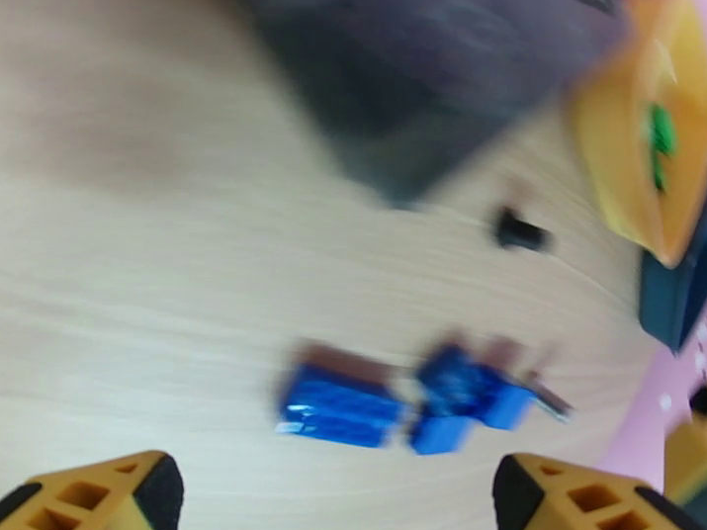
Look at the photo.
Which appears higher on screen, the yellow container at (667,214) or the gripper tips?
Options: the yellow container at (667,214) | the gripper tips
the yellow container at (667,214)
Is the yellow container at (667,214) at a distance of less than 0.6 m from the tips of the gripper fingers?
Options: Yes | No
Yes
